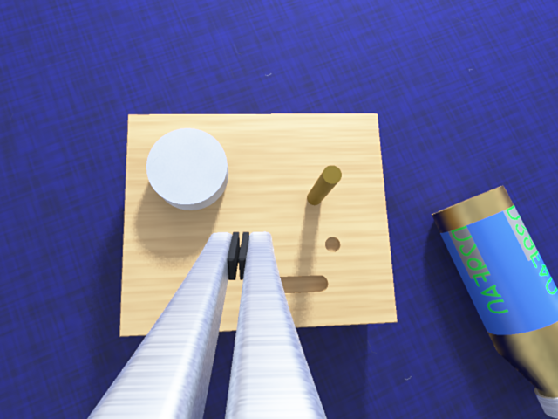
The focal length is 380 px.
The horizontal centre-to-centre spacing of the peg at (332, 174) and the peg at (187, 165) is 7.7 cm.
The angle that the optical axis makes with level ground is 78 degrees.
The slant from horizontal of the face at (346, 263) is 0 degrees.
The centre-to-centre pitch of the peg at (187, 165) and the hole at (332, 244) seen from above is 9.7 cm.
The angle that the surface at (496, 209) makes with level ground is 1 degree.
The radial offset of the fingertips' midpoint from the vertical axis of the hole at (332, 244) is 5.4 cm.
